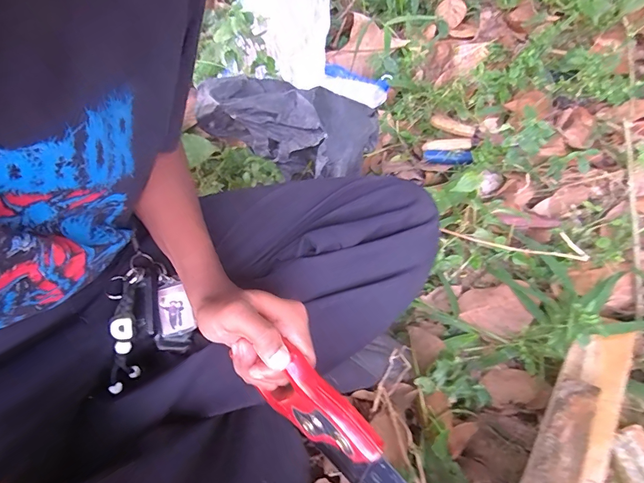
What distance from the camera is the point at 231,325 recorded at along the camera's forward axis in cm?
27.9

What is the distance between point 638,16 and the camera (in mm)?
728

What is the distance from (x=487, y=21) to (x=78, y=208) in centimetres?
83.5

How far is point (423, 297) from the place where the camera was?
55.9cm

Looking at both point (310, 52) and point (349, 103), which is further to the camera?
point (310, 52)

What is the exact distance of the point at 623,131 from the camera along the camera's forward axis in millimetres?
641

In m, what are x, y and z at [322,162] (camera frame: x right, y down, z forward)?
(0.000, -0.115, 0.561)

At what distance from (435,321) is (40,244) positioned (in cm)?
45.5

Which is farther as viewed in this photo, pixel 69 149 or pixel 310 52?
pixel 310 52

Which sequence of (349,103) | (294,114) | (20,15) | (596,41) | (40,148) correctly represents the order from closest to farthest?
(20,15) → (40,148) → (294,114) → (349,103) → (596,41)

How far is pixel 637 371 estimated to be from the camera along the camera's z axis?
47.3 centimetres

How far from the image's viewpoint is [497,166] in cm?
64.4

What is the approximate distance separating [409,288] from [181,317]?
23.8 centimetres

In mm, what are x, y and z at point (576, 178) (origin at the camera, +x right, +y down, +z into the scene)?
(424, -105, 644)

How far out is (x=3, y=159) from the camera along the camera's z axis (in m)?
0.21

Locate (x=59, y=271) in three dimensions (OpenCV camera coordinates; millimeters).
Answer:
(-186, 21, 273)

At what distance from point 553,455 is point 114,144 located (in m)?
0.45

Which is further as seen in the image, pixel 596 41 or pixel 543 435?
pixel 596 41

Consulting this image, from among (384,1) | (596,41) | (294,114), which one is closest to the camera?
(294,114)

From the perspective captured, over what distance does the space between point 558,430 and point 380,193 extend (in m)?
0.29

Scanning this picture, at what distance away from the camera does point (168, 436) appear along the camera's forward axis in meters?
0.34

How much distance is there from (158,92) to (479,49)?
761 millimetres

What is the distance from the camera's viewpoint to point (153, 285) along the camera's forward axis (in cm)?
39.5
